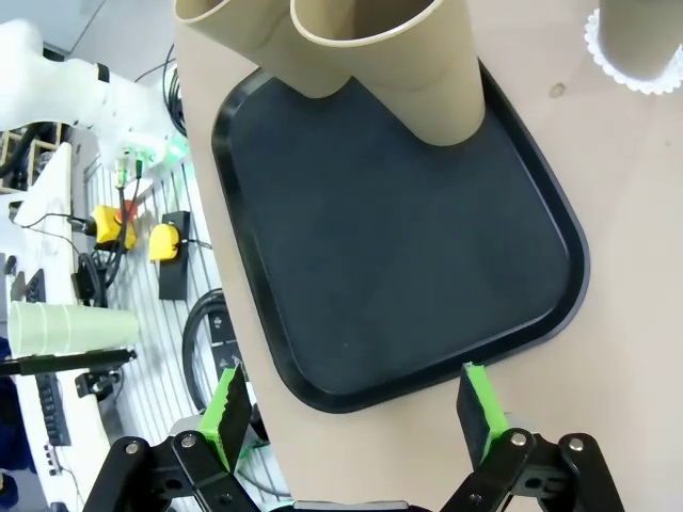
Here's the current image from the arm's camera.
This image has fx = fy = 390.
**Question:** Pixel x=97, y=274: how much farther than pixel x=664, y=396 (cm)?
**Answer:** 45.7

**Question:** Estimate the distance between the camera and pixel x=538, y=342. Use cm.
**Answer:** 23.8

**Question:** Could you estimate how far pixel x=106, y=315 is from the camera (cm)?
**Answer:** 59.9

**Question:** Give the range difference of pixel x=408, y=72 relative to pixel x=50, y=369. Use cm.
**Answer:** -25.1

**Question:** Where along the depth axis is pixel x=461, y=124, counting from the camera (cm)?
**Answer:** 24.8

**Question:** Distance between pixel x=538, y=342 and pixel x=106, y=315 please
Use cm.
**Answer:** 66.4

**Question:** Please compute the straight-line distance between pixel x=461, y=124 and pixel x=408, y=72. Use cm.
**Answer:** 9.3

